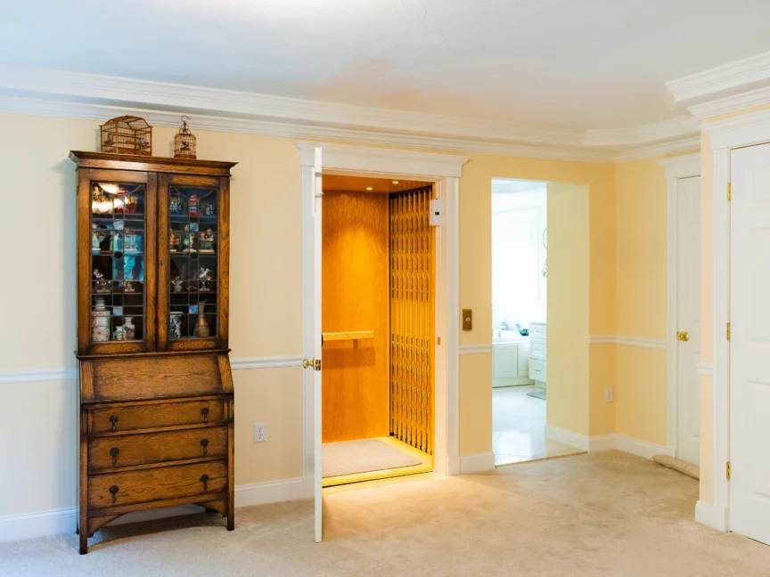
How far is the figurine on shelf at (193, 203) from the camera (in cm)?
369.5
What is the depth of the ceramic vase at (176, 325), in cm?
367.4
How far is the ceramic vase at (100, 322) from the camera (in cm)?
351.0
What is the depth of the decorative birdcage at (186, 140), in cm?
377.5
